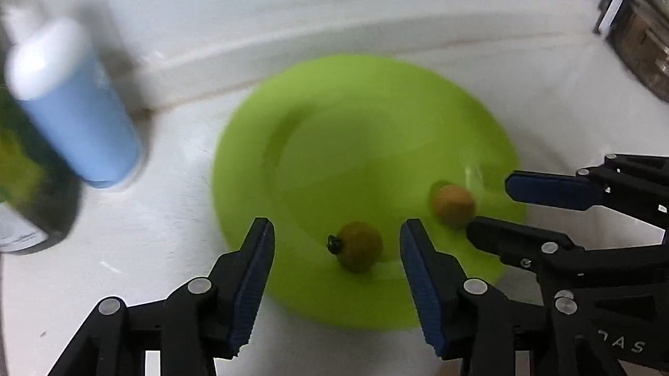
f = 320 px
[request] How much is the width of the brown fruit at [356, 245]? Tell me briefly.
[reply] Close to 2.8 cm.
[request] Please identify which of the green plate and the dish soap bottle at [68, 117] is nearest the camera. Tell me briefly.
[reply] The dish soap bottle, I think.
